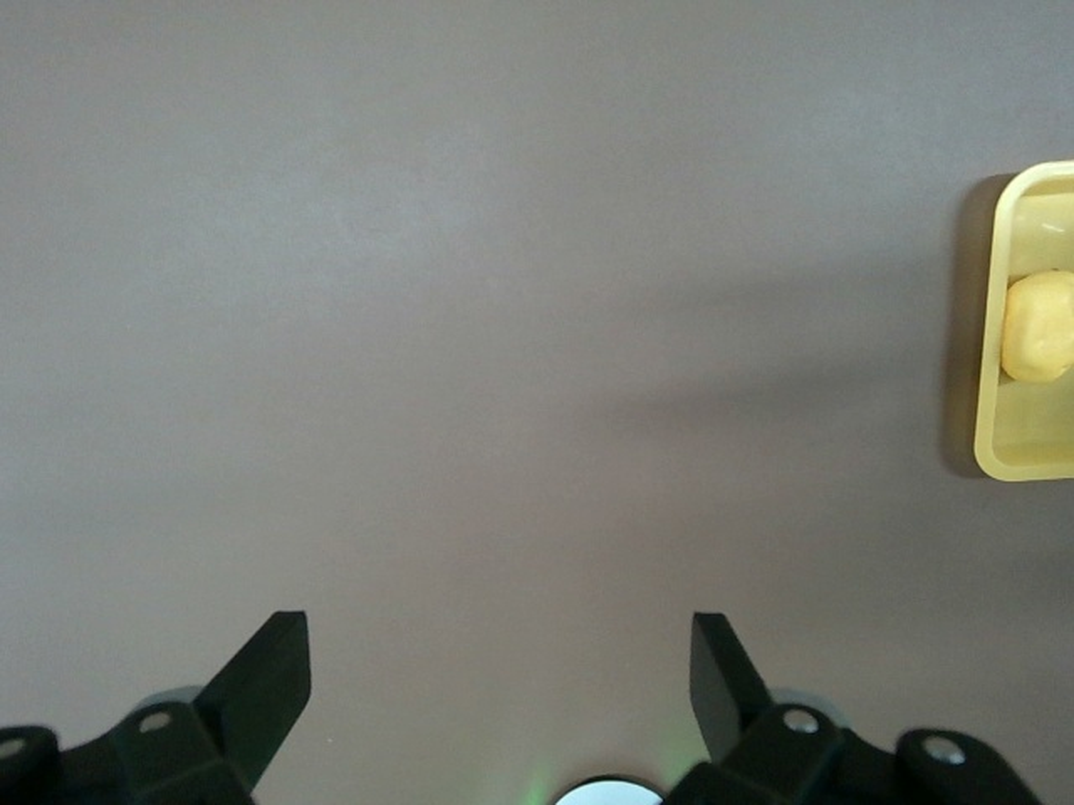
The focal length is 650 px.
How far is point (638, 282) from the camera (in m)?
0.549
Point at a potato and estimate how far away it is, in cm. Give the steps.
Position in the image: (1041, 326)
Edges: (1037, 274), (1037, 383)
Span in the image = 383 − 274 = 109 px
Real span ≈ 8.7 cm
Depth = focal length × real span ÷ span in the image = 650 × 8.7 ÷ 109 = 51.9 cm
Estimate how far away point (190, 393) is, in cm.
58.6
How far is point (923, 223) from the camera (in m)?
0.529
